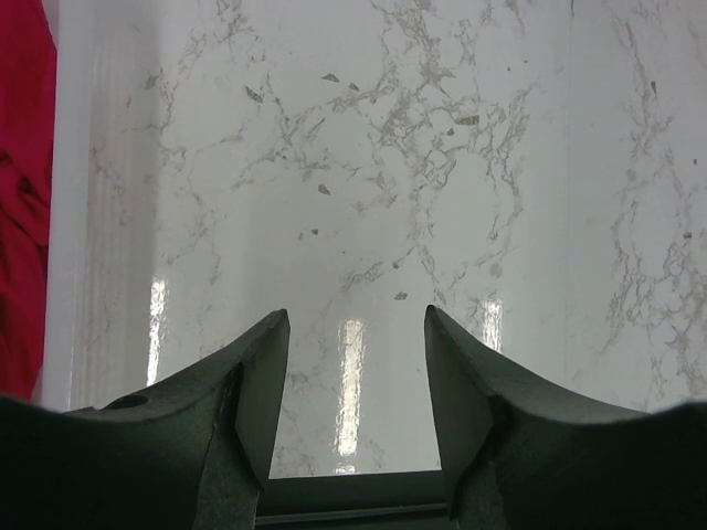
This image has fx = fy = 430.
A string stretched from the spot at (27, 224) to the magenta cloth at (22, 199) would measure 1.3 centimeters.
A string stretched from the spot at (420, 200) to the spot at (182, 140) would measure 18.8 centimeters.
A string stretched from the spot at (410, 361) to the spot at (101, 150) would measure 27.2 centimeters.
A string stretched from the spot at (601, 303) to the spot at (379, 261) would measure 23.1 centimeters.
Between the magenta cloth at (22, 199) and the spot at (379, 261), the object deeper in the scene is the spot at (379, 261).
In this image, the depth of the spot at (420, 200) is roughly 36.1 centimeters.
